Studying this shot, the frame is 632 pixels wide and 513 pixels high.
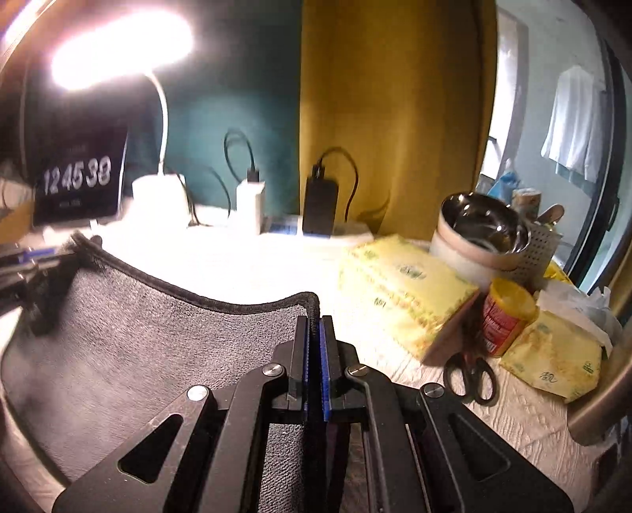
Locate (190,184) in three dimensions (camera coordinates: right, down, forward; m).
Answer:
(-0.193, -0.117, 0.338)

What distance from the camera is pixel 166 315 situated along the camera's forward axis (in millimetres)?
161

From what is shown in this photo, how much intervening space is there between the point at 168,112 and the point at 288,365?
387 millimetres

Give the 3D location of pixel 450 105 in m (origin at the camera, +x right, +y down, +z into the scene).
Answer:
(0.168, -0.187, 0.219)

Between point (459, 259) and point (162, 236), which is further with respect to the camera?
point (162, 236)

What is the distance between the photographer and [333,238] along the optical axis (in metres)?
0.303

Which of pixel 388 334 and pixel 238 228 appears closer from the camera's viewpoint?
pixel 388 334

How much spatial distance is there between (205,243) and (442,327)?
284 millimetres

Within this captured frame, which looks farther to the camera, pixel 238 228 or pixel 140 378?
pixel 238 228

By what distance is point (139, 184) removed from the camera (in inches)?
11.16

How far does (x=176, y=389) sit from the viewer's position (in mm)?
125

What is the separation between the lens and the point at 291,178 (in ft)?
1.136

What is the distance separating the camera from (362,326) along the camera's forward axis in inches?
8.43

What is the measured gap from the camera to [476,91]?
0.667ft

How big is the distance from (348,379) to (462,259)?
199 mm

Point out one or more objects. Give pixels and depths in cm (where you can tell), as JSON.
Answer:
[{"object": "towel", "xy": [158, 339], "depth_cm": 14.8}, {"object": "steel tumbler", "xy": [604, 395]}, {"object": "red jar", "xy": [506, 316], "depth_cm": 16.3}]

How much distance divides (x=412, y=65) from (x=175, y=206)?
36.2cm

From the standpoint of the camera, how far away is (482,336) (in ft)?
0.615
